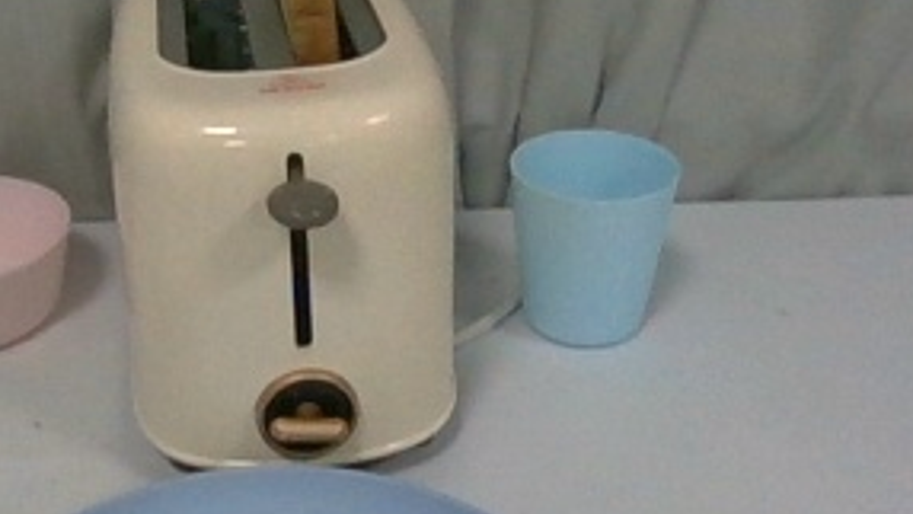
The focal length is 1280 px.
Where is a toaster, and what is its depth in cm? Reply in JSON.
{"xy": [282, 183], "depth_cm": 44.3}
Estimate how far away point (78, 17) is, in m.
0.625
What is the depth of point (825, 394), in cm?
56.3
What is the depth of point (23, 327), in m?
0.603
